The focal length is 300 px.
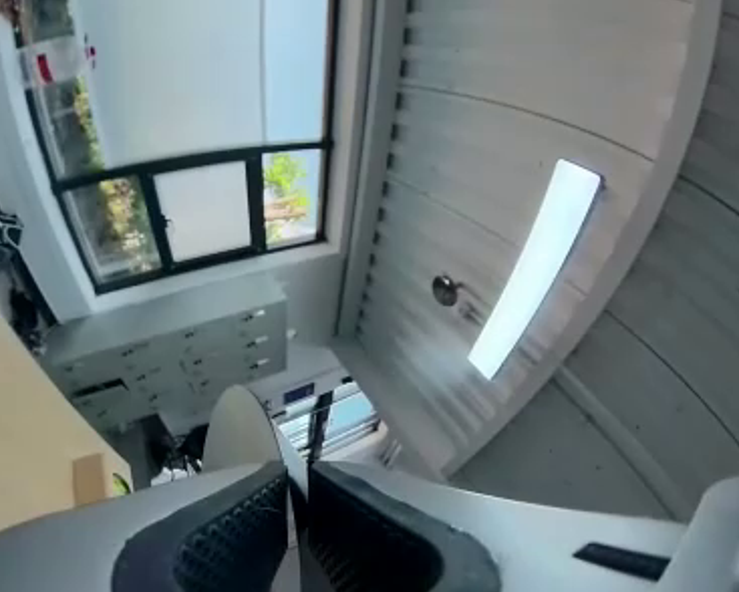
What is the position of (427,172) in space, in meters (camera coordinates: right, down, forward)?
(0.422, -0.852, 2.087)

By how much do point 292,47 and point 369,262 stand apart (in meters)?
1.902

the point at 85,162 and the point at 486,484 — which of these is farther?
the point at 486,484

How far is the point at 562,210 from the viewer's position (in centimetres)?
116.7

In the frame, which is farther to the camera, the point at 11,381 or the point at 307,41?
the point at 307,41

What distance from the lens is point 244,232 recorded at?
2360 millimetres

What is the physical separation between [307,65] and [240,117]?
24.81 inches

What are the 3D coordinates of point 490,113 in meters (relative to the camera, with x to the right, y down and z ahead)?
(0.709, -1.006, 1.594)

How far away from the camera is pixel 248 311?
76.44 inches

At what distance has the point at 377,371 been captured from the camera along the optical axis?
10.401ft

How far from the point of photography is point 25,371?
327mm

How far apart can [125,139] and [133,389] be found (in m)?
1.754

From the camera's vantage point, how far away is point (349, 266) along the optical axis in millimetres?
2856

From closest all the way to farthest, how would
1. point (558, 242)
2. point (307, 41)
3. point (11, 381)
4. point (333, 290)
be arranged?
point (11, 381)
point (558, 242)
point (307, 41)
point (333, 290)

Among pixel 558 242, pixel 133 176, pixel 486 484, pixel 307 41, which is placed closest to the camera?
pixel 558 242

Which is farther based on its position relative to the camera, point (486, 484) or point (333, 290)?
point (333, 290)

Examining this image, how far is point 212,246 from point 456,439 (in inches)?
103.31

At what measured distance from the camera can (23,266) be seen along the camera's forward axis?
1.106m

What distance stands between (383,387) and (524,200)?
2119 mm

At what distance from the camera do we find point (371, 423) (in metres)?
5.417

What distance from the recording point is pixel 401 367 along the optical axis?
114.13 inches

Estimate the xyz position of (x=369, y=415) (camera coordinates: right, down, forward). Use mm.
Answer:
(57, 2197, 5397)

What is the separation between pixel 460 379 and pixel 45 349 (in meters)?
2.918
